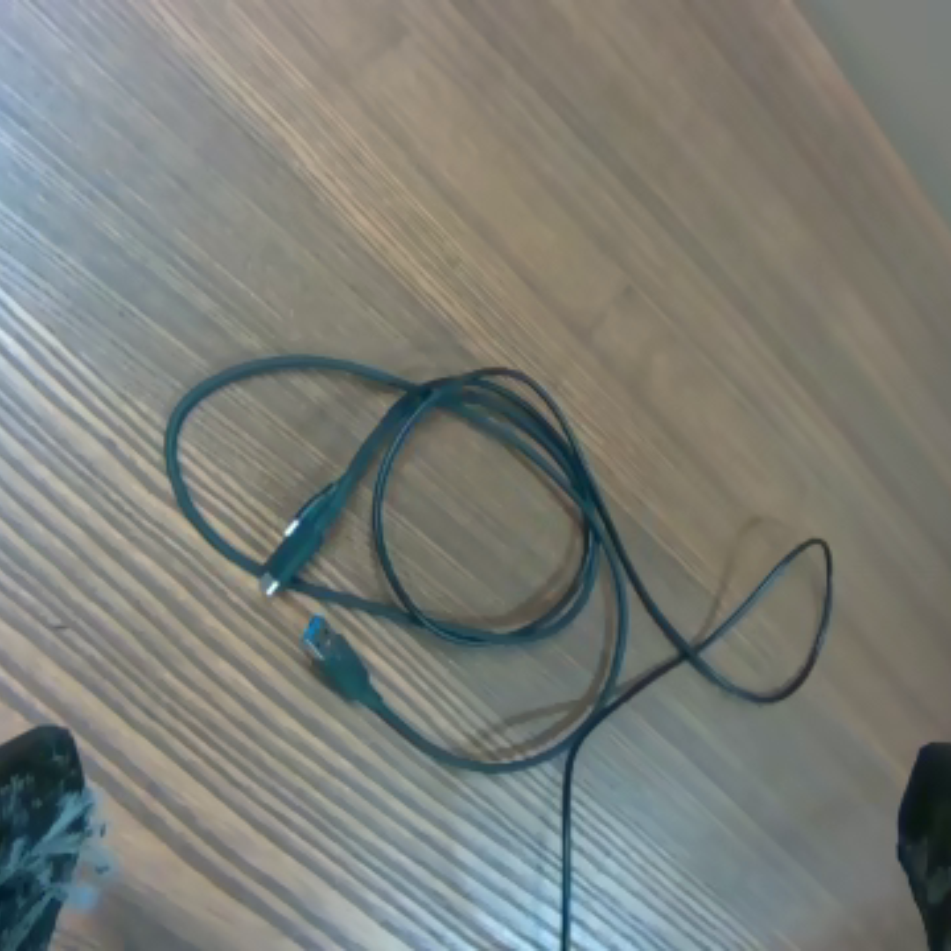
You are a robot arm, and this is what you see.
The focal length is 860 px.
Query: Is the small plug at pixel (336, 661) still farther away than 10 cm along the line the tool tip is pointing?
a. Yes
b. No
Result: a. Yes
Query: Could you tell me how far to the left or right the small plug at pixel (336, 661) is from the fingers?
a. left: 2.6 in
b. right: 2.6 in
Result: a. left: 2.6 in
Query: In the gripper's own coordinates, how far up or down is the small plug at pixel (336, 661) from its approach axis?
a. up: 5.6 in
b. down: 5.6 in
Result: b. down: 5.6 in
